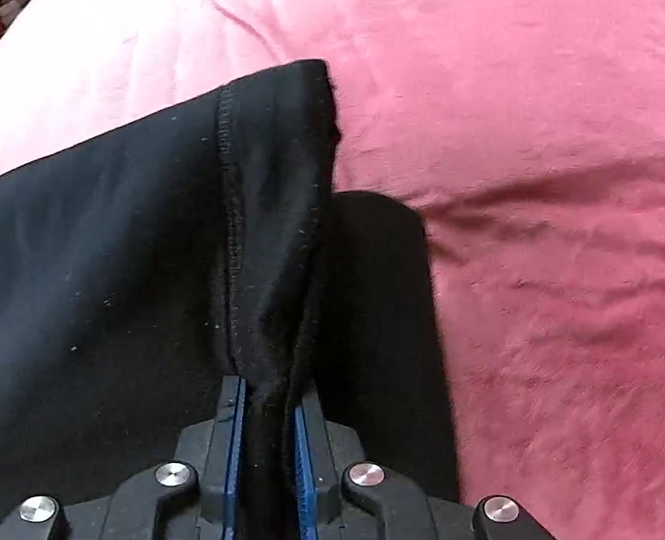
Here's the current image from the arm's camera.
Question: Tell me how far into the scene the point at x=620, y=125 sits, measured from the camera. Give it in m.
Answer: The distance from the camera to the point at x=620, y=125 is 0.214 m.

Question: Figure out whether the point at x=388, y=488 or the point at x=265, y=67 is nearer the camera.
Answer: Comparing how far the point at x=265, y=67 and the point at x=388, y=488 are from the camera, the nearer is the point at x=388, y=488.

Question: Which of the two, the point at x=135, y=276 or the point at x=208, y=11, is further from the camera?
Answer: Of the point at x=135, y=276 and the point at x=208, y=11, the more remote from the camera is the point at x=208, y=11.

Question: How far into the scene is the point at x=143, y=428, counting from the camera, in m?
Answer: From the viewpoint of this photo, the point at x=143, y=428 is 0.124 m away.

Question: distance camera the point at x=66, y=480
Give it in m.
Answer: The camera is separated from the point at x=66, y=480 by 0.123 m.

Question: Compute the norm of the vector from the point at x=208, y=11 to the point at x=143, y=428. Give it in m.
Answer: The real-world distance between the point at x=208, y=11 and the point at x=143, y=428 is approximately 0.381 m.

